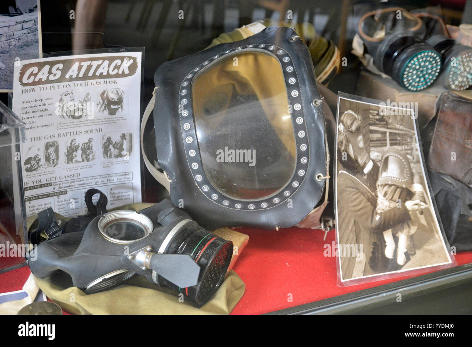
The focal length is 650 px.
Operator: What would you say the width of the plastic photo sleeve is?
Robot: 5.9 inches
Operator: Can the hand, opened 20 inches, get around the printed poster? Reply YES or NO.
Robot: YES
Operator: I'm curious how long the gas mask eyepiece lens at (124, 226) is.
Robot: 2.9 inches
